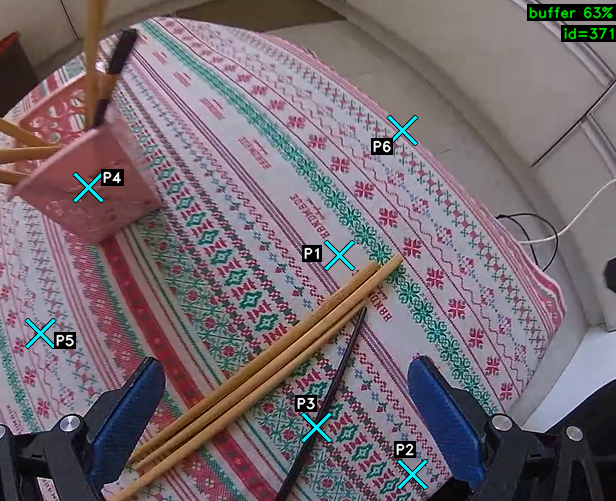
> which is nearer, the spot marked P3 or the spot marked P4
Pretty sure it's the spot marked P4.
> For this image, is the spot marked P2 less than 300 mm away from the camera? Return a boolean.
True
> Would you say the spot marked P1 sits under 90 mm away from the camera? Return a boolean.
False
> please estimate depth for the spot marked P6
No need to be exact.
That's 258 mm.
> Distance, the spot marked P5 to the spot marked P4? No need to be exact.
I get 132 mm.
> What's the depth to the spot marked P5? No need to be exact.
Roughly 160 mm from the viewpoint.
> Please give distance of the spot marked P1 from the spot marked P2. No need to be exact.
Roughly 166 mm.
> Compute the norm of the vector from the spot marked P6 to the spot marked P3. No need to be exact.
It comes to 256 mm.
